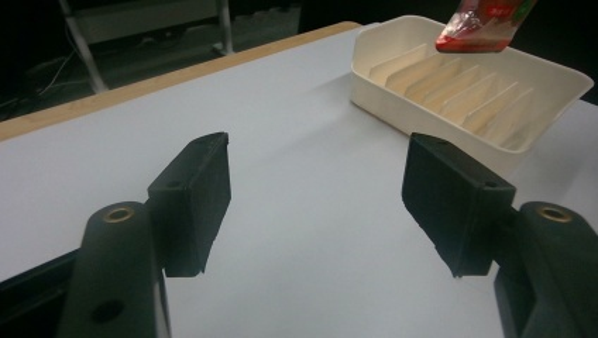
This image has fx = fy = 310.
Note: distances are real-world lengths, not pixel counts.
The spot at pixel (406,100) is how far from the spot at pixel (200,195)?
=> 317 millimetres
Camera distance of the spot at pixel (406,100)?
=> 348 millimetres
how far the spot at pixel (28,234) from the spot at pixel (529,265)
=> 340 millimetres
